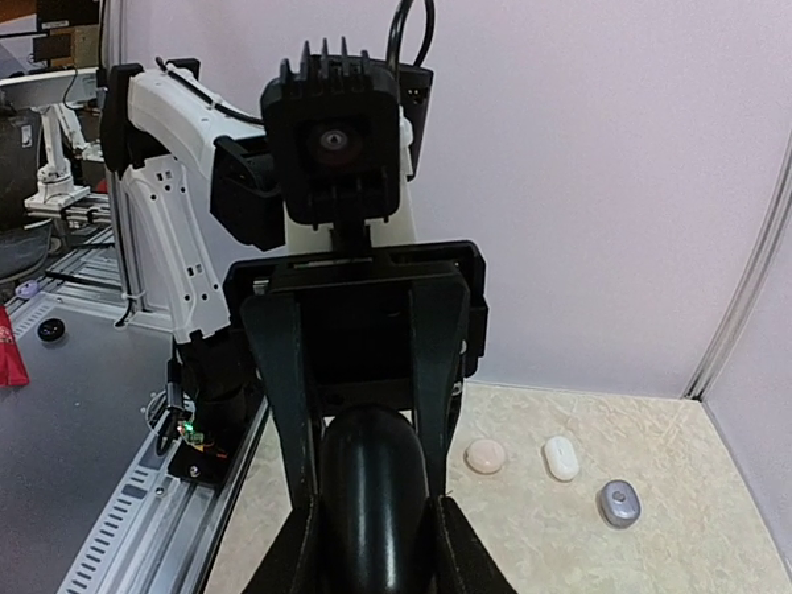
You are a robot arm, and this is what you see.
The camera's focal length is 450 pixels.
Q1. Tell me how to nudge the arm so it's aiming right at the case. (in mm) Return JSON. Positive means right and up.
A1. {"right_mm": -1, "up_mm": 15}

